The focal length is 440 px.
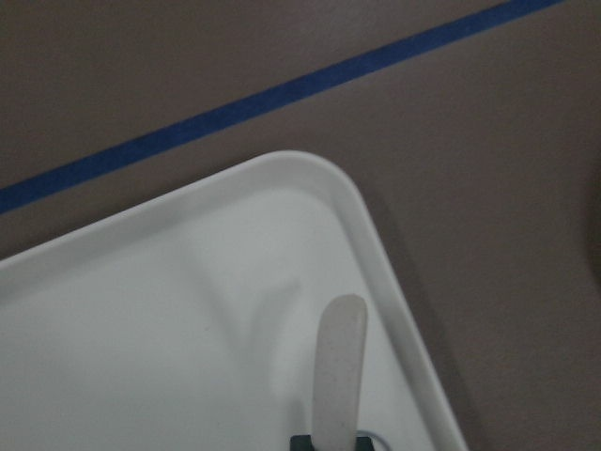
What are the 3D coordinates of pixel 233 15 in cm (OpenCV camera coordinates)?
(-3.1, -9.6, 19.7)

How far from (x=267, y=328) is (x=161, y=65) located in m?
0.122

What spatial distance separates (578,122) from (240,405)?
201 millimetres

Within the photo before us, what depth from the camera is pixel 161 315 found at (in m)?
0.176

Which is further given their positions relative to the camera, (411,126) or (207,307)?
(411,126)

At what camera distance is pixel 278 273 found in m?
0.183

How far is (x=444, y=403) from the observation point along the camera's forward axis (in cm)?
17.8

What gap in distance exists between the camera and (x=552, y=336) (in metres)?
0.193

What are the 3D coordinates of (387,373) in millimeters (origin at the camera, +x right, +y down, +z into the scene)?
(36, 60, 182)

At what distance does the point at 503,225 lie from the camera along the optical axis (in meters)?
0.197

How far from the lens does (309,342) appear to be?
0.180 metres

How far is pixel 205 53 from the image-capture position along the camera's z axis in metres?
0.193

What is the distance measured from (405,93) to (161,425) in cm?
17.5

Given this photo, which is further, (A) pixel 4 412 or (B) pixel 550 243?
(B) pixel 550 243

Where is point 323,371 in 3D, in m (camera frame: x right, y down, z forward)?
(0.007, 0.042, 0.129)

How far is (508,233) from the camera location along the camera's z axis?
197mm

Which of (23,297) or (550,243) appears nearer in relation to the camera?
(23,297)

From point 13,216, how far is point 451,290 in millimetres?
185

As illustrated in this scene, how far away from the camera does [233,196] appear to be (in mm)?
182

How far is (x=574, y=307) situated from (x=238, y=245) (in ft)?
0.499

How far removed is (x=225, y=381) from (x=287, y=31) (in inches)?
6.09
